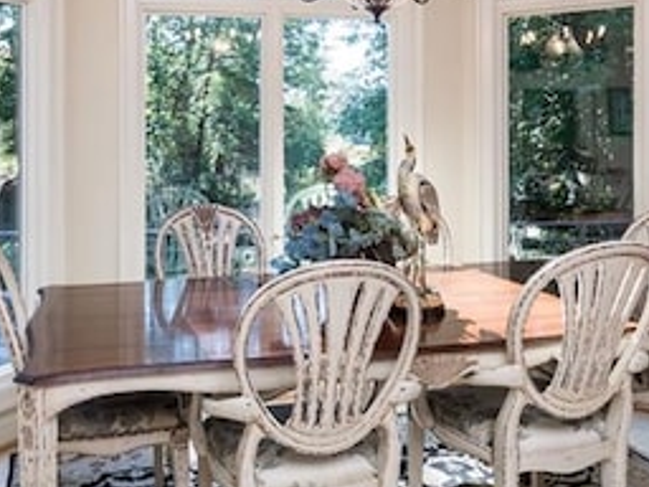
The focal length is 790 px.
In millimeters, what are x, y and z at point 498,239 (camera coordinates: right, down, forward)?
(950, -37, 4431)

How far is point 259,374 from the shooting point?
7.26 feet

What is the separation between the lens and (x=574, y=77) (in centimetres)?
426

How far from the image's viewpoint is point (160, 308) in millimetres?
2723

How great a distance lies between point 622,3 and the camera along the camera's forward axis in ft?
13.3

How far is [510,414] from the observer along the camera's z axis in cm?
241

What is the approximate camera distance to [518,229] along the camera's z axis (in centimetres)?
445

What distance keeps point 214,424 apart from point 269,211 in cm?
190

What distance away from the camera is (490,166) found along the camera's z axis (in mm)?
4389

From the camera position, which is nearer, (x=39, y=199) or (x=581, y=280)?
(x=581, y=280)

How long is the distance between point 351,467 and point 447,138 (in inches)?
101

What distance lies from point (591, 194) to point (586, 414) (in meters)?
2.07

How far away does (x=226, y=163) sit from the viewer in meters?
4.18

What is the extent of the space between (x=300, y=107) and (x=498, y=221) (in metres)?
1.26

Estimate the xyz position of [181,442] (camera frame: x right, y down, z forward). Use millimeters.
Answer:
(-459, 622, 2598)

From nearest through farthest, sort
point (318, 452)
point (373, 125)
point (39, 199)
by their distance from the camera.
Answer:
1. point (318, 452)
2. point (39, 199)
3. point (373, 125)

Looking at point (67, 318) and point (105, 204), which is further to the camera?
point (105, 204)

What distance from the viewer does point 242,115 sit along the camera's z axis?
4.18m

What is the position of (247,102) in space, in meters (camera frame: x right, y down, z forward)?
(-0.42, -0.76, 4.19)

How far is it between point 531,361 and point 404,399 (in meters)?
0.44

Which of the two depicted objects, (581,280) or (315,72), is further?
(315,72)

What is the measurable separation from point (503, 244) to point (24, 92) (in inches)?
103

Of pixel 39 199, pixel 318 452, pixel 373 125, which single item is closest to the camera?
pixel 318 452
